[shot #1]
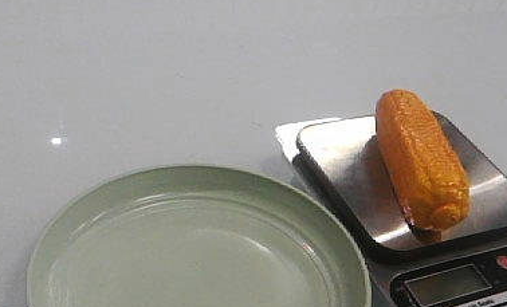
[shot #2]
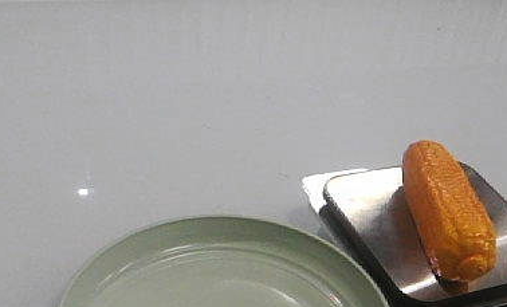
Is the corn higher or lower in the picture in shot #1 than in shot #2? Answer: Higher
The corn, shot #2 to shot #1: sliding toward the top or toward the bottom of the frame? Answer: Toward the top
